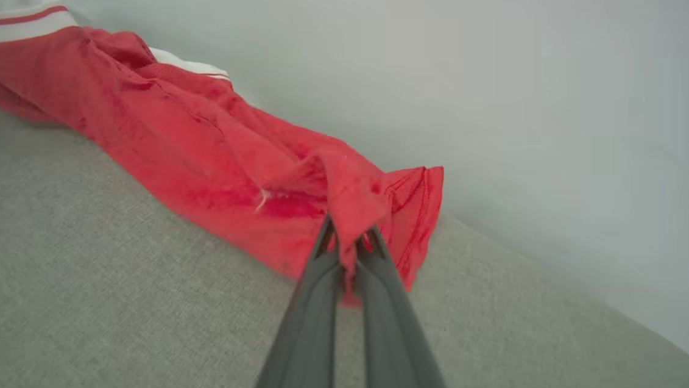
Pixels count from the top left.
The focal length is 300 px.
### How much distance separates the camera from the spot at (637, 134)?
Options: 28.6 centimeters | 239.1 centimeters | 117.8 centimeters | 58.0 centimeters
28.6 centimeters

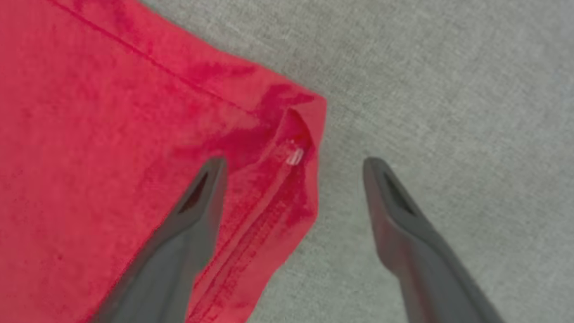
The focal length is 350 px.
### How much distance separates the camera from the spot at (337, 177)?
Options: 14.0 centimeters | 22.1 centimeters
14.0 centimeters

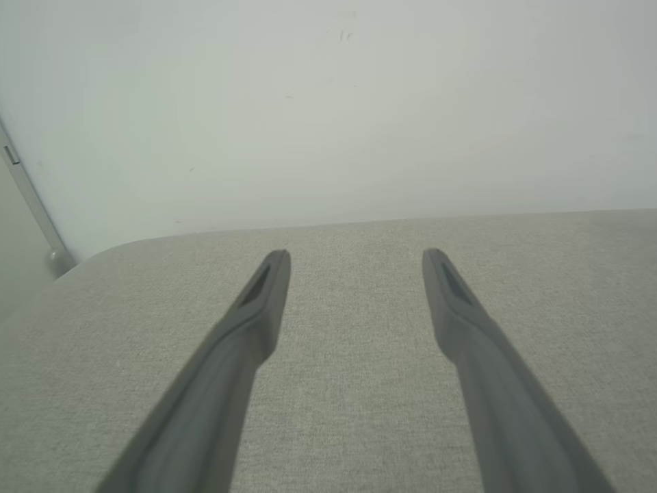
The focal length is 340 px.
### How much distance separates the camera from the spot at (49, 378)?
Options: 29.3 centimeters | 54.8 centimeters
29.3 centimeters

